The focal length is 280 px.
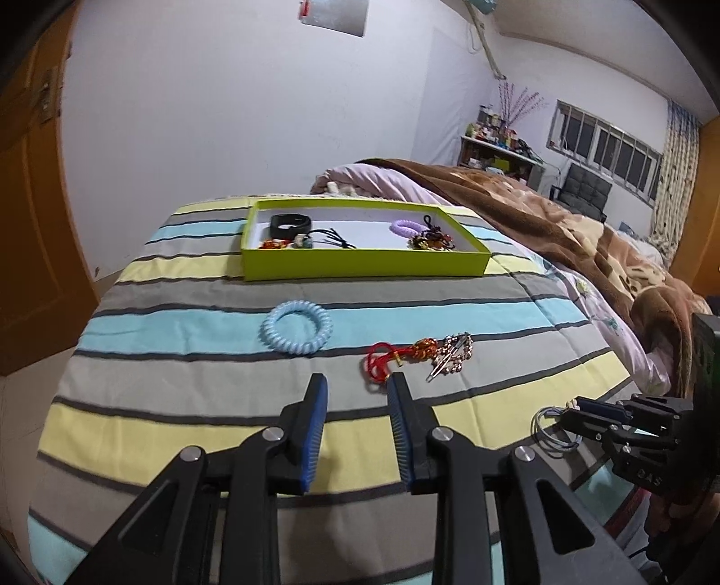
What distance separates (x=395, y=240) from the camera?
1.161ft

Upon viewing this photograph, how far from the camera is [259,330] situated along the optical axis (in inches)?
8.05

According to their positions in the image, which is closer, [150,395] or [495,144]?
[150,395]

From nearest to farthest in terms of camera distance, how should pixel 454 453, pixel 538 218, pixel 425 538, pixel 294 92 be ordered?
pixel 454 453
pixel 425 538
pixel 538 218
pixel 294 92

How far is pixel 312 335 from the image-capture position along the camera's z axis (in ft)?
0.687

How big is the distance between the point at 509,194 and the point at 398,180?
0.537m

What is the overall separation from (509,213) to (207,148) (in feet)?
3.895

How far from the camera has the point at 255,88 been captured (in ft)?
2.861

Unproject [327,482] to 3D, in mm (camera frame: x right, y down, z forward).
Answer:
(-15, 92, 127)

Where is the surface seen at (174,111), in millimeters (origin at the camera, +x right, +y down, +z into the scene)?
(-734, -802, 717)

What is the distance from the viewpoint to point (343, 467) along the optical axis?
5.31 inches

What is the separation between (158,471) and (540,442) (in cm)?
24.8

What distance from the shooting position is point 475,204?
0.679 meters

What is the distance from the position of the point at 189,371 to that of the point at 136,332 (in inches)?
2.90

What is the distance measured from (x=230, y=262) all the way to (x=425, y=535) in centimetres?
29.2

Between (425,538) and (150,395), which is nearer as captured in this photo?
(425,538)

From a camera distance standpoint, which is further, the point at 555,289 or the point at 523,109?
the point at 523,109

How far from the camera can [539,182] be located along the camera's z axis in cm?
187.9

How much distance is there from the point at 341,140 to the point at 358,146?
130 millimetres

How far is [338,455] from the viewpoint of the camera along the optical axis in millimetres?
140

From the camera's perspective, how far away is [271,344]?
194mm

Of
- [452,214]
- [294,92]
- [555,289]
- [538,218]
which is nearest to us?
[555,289]

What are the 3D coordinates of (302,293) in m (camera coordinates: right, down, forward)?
(-0.048, -0.015, 0.247)
